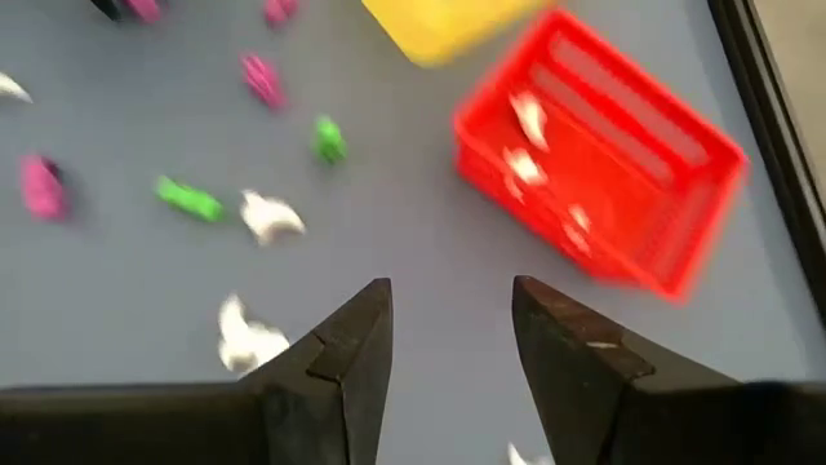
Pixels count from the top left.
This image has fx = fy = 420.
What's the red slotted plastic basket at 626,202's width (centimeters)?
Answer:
It's about 15.1 cm across.
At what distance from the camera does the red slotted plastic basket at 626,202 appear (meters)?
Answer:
Around 0.289 m.
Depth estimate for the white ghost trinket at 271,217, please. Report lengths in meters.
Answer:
Around 0.236 m.
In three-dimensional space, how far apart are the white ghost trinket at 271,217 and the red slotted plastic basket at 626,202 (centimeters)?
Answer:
It comes to 23.3 cm.
